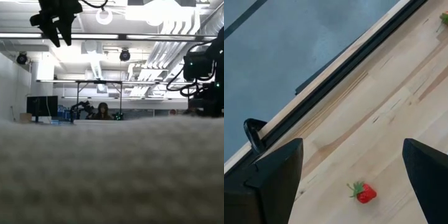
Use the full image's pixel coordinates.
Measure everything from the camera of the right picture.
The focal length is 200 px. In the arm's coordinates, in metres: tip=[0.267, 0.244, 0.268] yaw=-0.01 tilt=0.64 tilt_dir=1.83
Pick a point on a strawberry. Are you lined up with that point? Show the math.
Strawberry: pixel (364, 192)
Going straight down, the gripper lands at: (375, 162)
Gap right in the image ≈ -0.019 m
Gap up in the image ≈ -0.052 m
Image right, in the arm's axes = (cos(yaw), sin(yaw)) = (cos(-0.01), sin(-0.01)) = (1.000, -0.010)
Image up, in the arm's axes = (-sin(yaw), cos(yaw)) = (0.010, 1.000)
Move = gap right × image right + gap up × image up = -0.019 × (1.000, -0.010) + (-0.052) × (0.010, 1.000) = (-0.020, -0.052) m
Target = tip + move = (0.267, 0.244) + (-0.020, -0.052) = (0.247, 0.192) m
Length of the move = √((-0.020)² + (-0.052)²) = 0.056 m
Lined up (within 0.02 m)? 0.056 ≥ 0.02, so no
